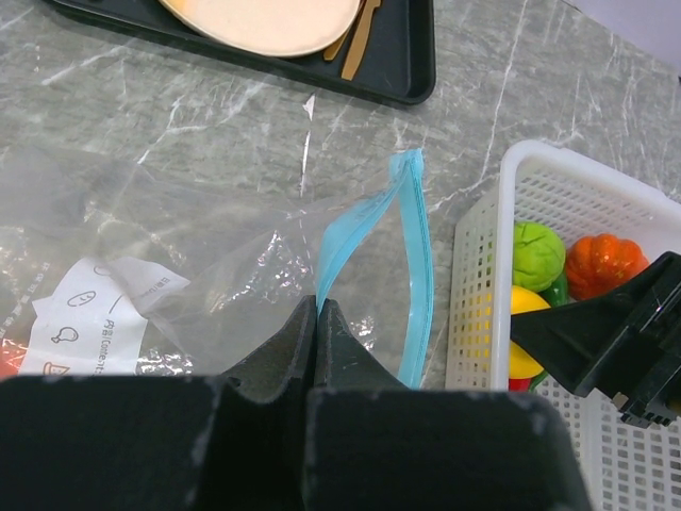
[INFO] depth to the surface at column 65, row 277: 0.270m.
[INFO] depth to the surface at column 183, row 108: 0.321m.
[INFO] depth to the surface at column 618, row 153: 0.555m.
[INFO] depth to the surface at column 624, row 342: 0.243m.
